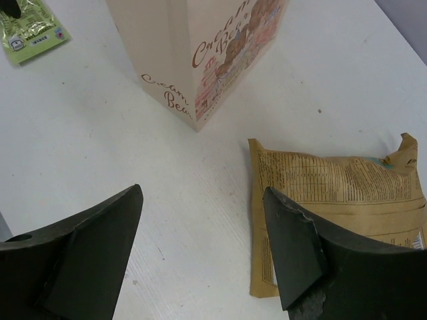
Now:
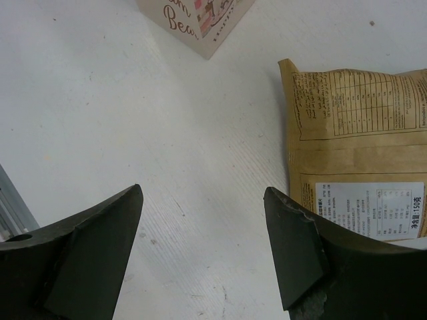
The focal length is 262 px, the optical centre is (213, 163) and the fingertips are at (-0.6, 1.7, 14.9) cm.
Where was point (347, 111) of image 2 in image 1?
[297, 184]
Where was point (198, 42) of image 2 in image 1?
[191, 120]
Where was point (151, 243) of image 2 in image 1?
[132, 284]
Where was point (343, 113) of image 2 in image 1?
[294, 185]
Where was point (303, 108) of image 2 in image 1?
[265, 178]
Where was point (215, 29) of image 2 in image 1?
[206, 112]
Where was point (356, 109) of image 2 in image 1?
[303, 184]
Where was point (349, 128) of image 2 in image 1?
[298, 197]
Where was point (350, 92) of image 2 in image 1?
[299, 171]
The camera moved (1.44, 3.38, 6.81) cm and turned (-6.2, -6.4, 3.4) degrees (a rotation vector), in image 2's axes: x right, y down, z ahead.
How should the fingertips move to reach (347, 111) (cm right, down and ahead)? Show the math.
Match in image 1: (297, 184)
Lens distortion: small
Corrected for the turn = (297, 184) rotated by (6.2, 6.4, -3.4) degrees = (331, 150)
Parallax in y = 150 - 111 = 39 px
Pixels from centre = 150 - 163 = -13 px
Depth = (focal length * move down - pixels from centre * move ahead) / parallax = (262 * 3.38 - (-13) * 6.81) / 39 = (885.56 - (-88.53)) / 39 = 974.09 / 39 = 25.0 cm
Right of the camera = (x - centre x) * depth / focal length = (347 - 213) * 25.0 / 262 = 12.8 cm
Down from the camera = (y - centre y) * depth / focal length = (111 - 163) * 25.0 / 262 = -5.0 cm
Offset = (right, down, depth) - fingertips = (12.8, -5.0, 25.0) - (-0.6, 1.7, 14.9) = (13.4, -6.7, 10.1) cm
If I closed now, would that point be between the fingertips? no
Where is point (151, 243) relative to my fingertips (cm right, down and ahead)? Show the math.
Match in image 1: (132, 284)
Lens distortion: small
Corrected for the turn = (132, 284) rotated by (6.2, 6.4, -3.4) degrees = (172, 252)
Parallax in x = 172 - 151 = 21 px
Pixels from centre = 172 - 213 = -41 px
Depth = (focal length * move right - pixels from centre * move ahead) / parallax = (262 * 1.44 - (-41) * 6.81) / 21 = (377.28 - (-279.21)) / 21 = 656.49 / 21 = 31.3 cm
Right of the camera = (x - centre x) * depth / focal length = (151 - 213) * 31.3 / 262 = -7.4 cm
Down from the camera = (y - centre y) * depth / focal length = (243 - 163) * 31.3 / 262 = 9.6 cm
Offset = (right, down, depth) - fingertips = (-7.4, 9.6, 31.3) - (-0.6, 1.7, 14.9) = (-6.8, 7.9, 16.4) cm
If I closed now, would that point be between the fingertips? no
